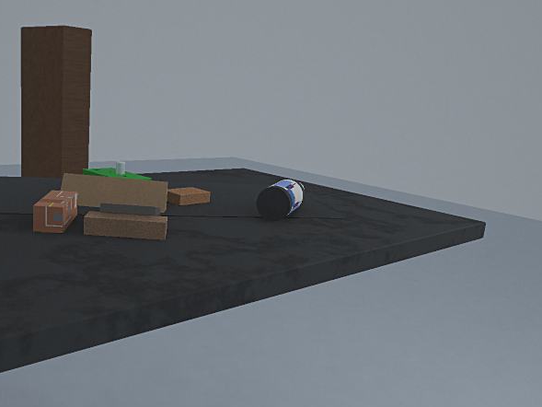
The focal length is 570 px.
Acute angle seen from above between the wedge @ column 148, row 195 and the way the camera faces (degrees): 87
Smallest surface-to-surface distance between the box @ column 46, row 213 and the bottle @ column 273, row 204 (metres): 0.255
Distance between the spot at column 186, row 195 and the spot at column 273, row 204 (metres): 0.147
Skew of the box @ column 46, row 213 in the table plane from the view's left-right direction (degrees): 81
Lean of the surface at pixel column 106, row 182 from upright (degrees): 34
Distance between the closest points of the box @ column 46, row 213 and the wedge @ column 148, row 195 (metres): 0.060
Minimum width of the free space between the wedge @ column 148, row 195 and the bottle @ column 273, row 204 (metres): 0.134
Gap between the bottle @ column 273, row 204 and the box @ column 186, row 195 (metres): 0.097
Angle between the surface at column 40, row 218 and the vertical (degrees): 0
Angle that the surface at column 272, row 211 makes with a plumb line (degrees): 0
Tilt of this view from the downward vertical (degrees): 79
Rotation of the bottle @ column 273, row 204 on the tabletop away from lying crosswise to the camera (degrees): 75
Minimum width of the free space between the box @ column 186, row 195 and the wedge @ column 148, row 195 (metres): 0.034
